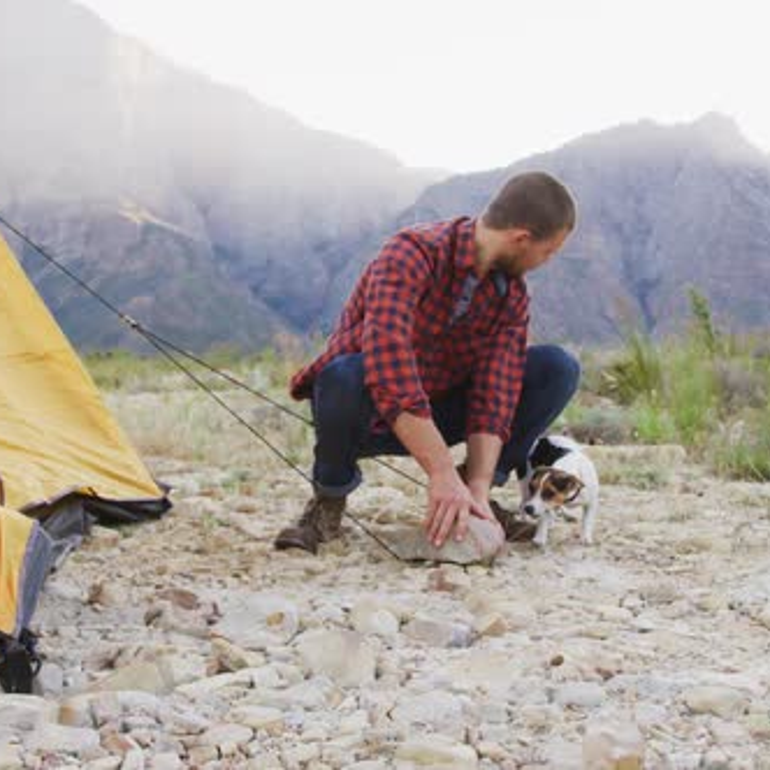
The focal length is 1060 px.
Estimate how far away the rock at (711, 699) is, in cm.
202.1
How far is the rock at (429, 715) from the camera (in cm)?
201.2
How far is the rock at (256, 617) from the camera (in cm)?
259.2
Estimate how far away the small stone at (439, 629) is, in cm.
252.7
